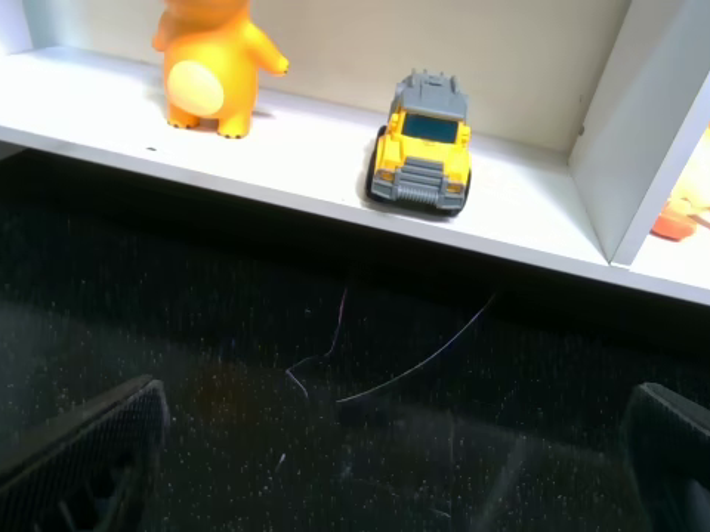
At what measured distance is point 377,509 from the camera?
0.792 ft

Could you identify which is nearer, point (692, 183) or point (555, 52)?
point (692, 183)

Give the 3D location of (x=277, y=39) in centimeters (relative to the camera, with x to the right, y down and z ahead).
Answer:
(-7.1, -20.9, 44.3)

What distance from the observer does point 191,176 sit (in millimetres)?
313

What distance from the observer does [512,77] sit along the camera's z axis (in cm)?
40.8

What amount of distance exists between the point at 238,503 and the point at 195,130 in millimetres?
259

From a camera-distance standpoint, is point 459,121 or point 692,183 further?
point 692,183

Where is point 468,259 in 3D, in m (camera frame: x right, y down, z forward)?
(0.107, -0.006, 0.451)

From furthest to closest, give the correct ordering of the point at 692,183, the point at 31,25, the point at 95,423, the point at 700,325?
the point at 31,25 → the point at 700,325 → the point at 692,183 → the point at 95,423

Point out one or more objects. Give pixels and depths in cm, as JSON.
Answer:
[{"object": "yellow toy truck", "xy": [422, 145], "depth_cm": 27.8}]

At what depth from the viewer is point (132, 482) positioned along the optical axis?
9.0cm

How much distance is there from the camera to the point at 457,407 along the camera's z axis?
12.00 inches

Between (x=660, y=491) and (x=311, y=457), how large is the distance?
8.06 inches

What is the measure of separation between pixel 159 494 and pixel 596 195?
0.32 metres

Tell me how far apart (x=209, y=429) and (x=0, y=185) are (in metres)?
0.34

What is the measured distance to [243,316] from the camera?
34.8 cm

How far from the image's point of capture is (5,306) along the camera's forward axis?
32.5 centimetres

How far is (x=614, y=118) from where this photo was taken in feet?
1.08
